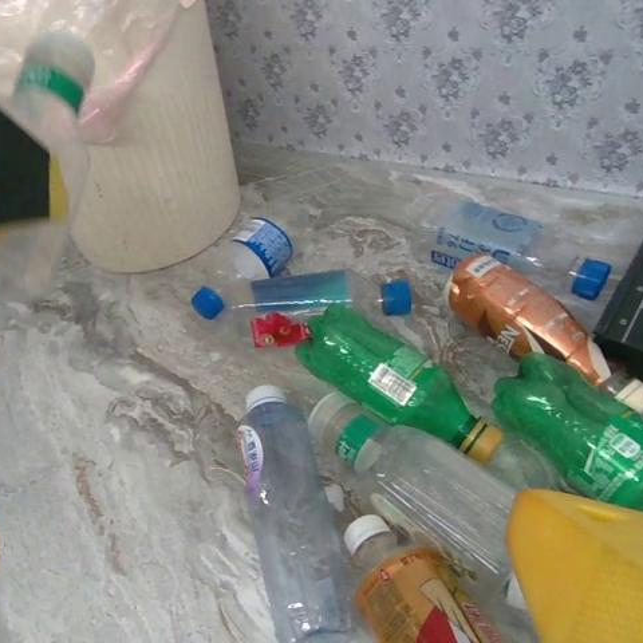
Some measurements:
1. Would a small pan to the right move the green bottle at (611, 456) closer to the edge of the picture?
no
2. If you crop this photo from the top edge downward, is the orange bottle at (494, 300) the last of the two to be cut away, compared with the green bottle at (611, 456)?
no
3. Scanning the photo from its left edge to its right, does the centre come after or before the green bottle at (611, 456)?
before
